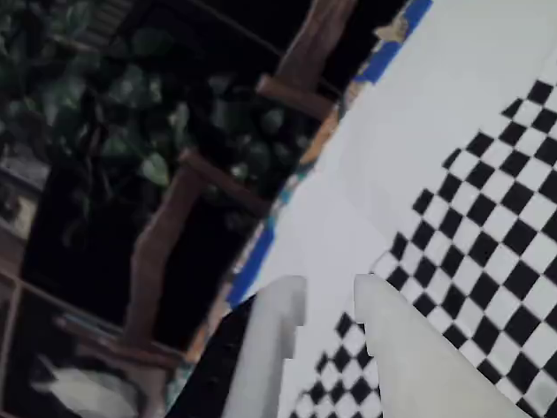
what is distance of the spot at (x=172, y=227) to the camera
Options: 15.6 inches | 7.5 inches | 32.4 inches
32.4 inches
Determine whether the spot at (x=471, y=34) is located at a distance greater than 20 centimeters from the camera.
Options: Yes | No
Yes
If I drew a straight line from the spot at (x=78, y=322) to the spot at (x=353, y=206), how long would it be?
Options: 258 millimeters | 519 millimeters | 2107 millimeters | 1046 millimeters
1046 millimeters
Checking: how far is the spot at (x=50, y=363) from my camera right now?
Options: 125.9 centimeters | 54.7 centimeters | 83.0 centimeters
125.9 centimeters
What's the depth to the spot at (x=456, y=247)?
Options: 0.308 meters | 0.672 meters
0.308 meters
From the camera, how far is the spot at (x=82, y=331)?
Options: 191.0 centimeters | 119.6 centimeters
119.6 centimeters
